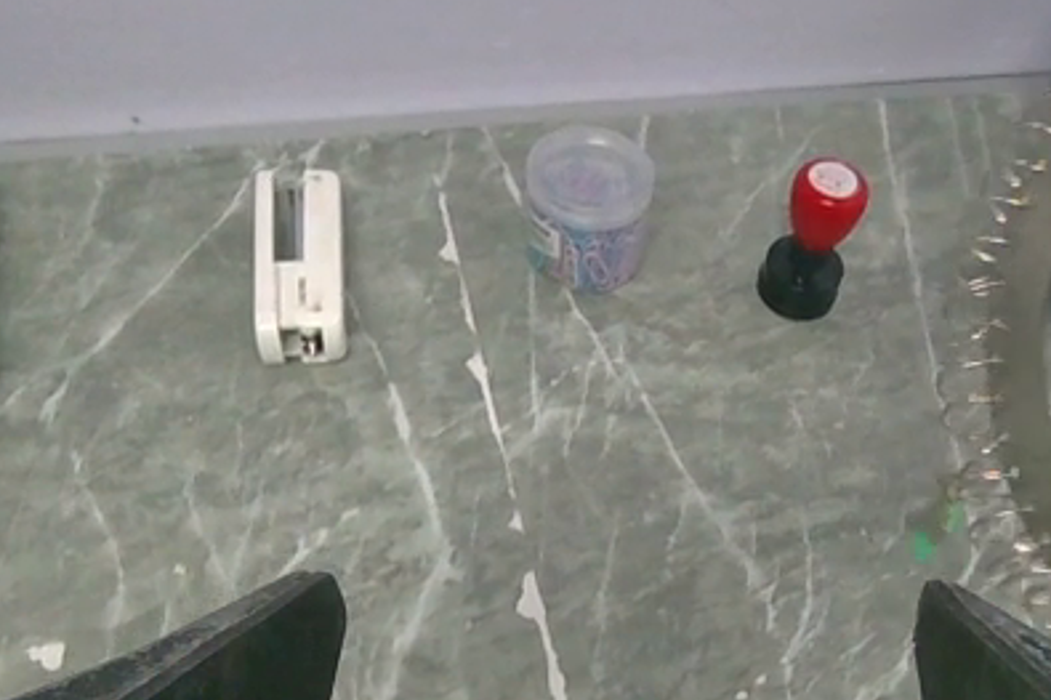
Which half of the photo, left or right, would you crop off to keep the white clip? right
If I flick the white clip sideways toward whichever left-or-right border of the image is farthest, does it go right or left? right
